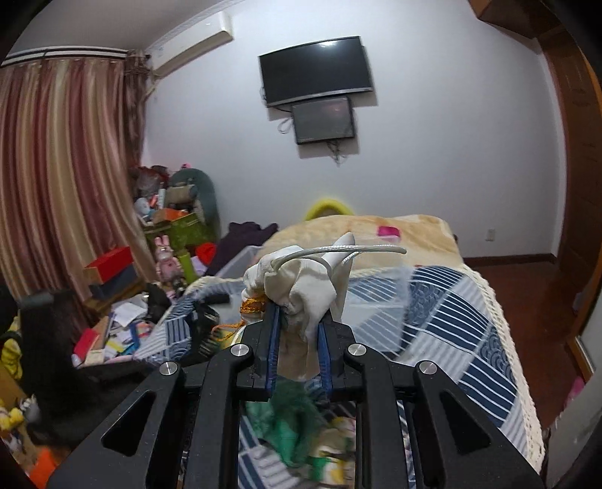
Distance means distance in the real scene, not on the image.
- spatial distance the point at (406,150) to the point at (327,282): 154.0 cm.
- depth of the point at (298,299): 9.2 cm.
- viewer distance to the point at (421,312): 24.6 cm.
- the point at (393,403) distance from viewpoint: 4.9 cm.
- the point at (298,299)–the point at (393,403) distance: 5.4 cm.
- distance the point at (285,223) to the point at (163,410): 172.5 cm.
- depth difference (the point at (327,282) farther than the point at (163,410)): 5.4 cm.
